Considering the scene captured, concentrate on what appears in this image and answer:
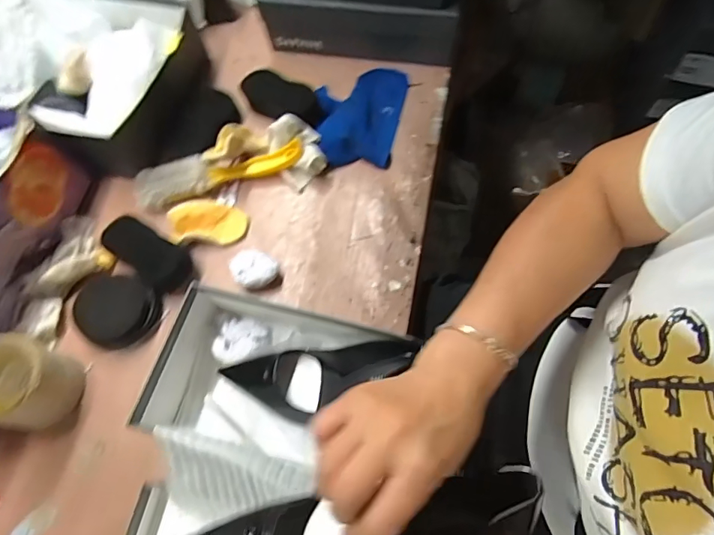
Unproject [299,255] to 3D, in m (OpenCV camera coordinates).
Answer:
(-0.075, -0.015, 0.626)

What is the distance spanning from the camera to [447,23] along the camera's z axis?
2.152ft

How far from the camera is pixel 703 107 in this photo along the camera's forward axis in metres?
0.285

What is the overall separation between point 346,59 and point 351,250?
0.341 meters

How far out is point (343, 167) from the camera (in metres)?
0.659

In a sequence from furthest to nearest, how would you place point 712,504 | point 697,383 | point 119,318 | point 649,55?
point 649,55
point 119,318
point 697,383
point 712,504

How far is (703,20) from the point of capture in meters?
0.843

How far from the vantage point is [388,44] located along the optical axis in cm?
71.3

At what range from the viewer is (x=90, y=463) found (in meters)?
0.534

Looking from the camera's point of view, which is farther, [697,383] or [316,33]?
[316,33]

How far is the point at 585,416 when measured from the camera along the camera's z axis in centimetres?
36.9

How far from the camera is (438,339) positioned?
0.334 meters

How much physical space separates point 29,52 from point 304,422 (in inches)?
25.48

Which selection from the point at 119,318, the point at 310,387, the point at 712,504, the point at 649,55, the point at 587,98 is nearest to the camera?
the point at 712,504

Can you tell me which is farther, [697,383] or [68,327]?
[68,327]

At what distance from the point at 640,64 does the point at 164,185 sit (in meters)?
0.932

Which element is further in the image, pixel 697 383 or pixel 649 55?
pixel 649 55

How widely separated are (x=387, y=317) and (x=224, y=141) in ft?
1.032

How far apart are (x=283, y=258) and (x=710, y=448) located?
1.614 feet

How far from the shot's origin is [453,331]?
13.02 inches

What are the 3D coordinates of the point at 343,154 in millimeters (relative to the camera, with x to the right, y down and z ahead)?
(-17, -156, 653)

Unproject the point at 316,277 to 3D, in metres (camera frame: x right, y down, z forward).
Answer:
(-0.050, 0.013, 0.593)

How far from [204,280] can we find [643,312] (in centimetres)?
50.1
